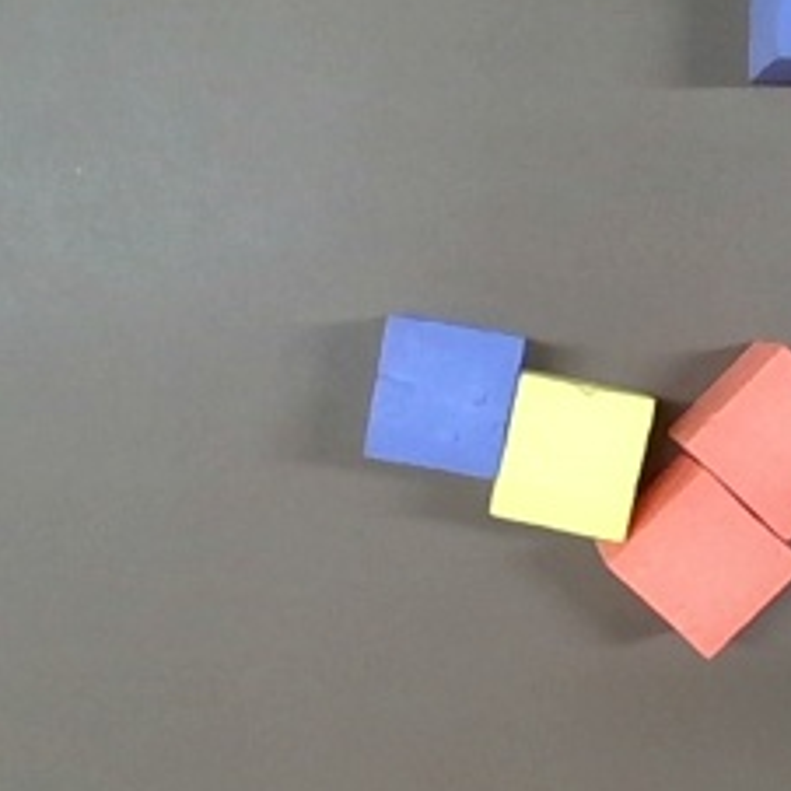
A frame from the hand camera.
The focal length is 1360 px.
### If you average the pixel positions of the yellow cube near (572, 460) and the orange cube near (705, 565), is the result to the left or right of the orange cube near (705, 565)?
Left.

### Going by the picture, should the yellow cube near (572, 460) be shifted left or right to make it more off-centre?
Right.

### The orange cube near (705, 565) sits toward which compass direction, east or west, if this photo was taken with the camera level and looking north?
East.

